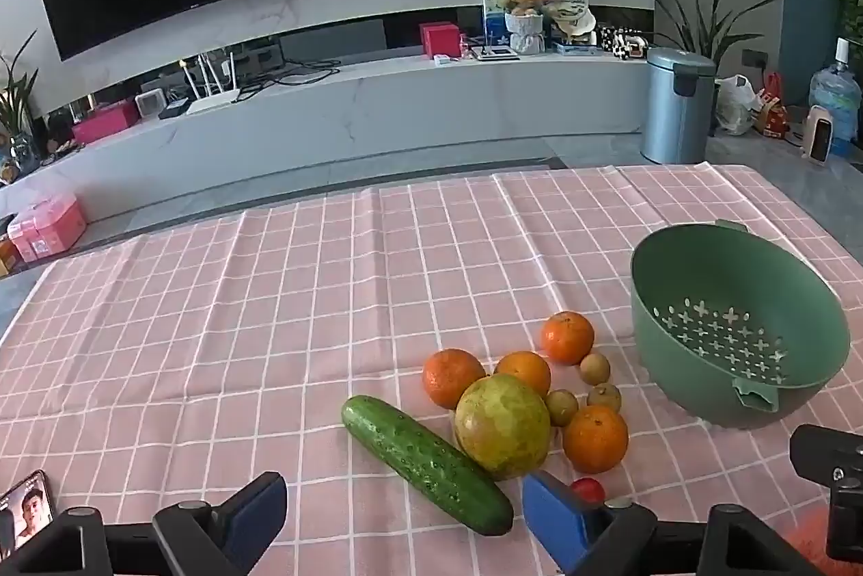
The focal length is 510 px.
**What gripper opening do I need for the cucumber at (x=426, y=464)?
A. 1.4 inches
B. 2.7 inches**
A.

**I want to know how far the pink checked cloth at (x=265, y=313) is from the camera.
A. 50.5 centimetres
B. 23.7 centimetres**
A.

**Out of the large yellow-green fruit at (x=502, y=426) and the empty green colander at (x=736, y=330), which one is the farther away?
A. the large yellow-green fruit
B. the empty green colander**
B.

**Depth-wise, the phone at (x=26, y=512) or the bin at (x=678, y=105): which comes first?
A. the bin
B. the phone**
B.

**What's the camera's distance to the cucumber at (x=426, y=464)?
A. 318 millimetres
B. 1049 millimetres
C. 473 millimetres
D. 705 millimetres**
A.

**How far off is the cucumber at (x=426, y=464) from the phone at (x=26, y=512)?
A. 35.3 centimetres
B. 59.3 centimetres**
A.

